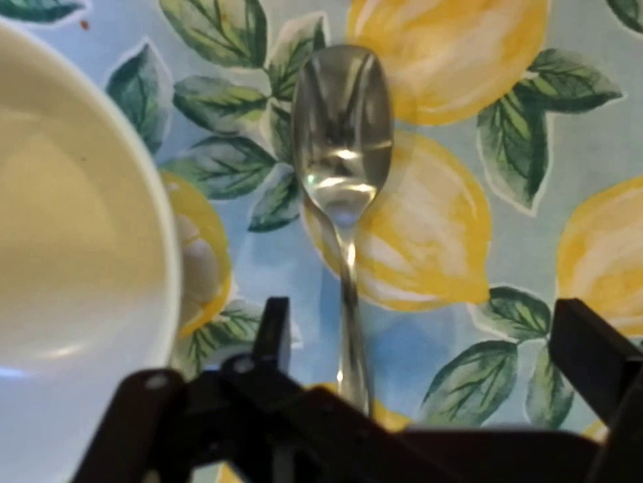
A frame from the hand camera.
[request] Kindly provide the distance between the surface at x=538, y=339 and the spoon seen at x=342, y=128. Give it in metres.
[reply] 0.123 m
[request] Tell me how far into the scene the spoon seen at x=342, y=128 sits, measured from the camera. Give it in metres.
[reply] 0.180 m
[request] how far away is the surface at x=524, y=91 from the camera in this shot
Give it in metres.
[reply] 0.191 m
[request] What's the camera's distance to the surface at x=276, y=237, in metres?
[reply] 0.198 m
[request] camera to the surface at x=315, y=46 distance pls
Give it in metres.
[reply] 0.186 m
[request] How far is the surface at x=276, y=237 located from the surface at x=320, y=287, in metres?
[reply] 0.027 m
